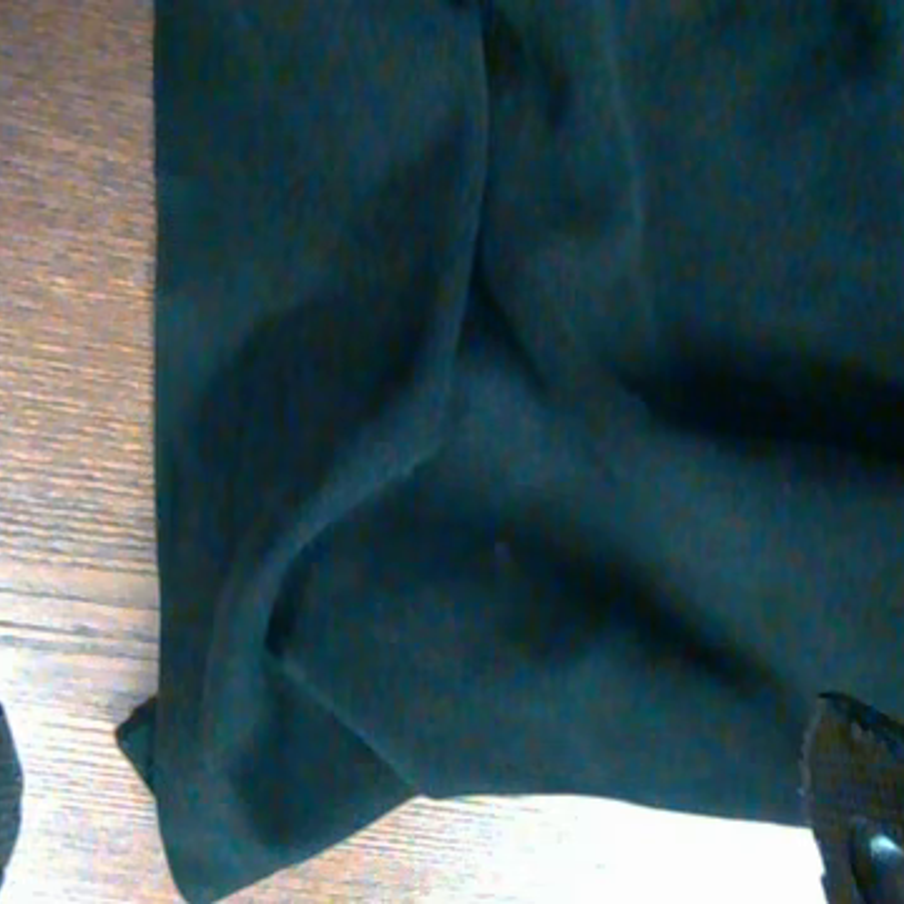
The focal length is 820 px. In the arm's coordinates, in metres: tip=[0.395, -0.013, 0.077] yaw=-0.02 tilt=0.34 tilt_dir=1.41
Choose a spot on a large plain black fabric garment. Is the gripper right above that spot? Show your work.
Large plain black fabric garment: at (691, 297)
Where the gripper would land: (394, 563)
Gap right in the picture ≈ 0.064 m
Gap up in the picture ≈ 0.058 m
Picture right, in the arm's axes = (cos(yaw), sin(yaw)) = (cos(-0.02), sin(-0.02)) = (1.000, -0.020)
Picture up, in the arm's axes = (-sin(yaw), cos(yaw)) = (0.020, 1.000)
Move = gap right × picture right + gap up × picture up = 0.064 × (1.000, -0.020) + 0.058 × (0.020, 1.000) = (0.065, 0.057) m
New position = tip + move = (0.395, -0.013) + (0.065, 0.057) = (0.460, 0.044) m
Distance to move = √(0.065² + 0.057²) = 0.086 m
Lined up (within 0.02 m)? 0.086 ≥ 0.02, so no
